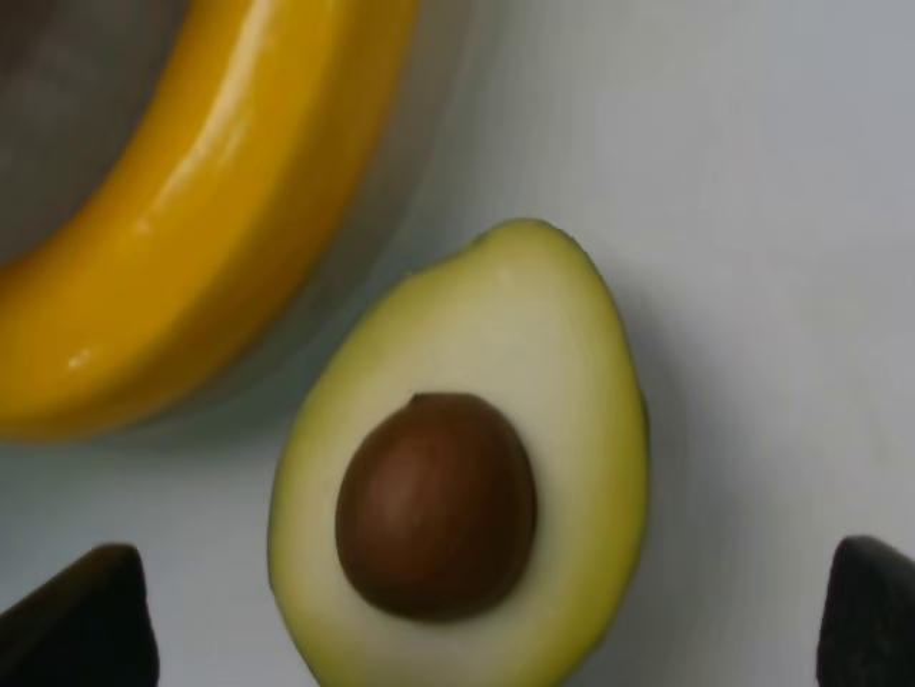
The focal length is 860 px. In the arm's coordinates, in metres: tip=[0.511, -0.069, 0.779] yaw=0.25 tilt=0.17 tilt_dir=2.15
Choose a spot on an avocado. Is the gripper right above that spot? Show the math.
Avocado: at (463, 481)
Where the gripper would land: (488, 545)
Gap right in the picture ≈ -0.003 m
Gap up in the picture ≈ 0.009 m
Picture right, in the arm's axes = (cos(yaw), sin(yaw)) = (cos(0.25), sin(0.25)) = (0.969, 0.247)
Picture up, in the arm's axes = (-sin(yaw), cos(yaw)) = (-0.247, 0.969)
Move = gap right * picture right + gap up * picture up = -0.003 * (0.969, 0.247) + 0.009 * (-0.247, 0.969) = (-0.005, 0.008) m
Target = tip + move = (0.511, -0.069) + (-0.005, 0.008) = (0.506, -0.061) m
Distance to move = sqrt((-0.005)^2 + 0.008^2) = 0.009 m
Lined up (within 0.02 m)? 0.009 < 0.02, so yes
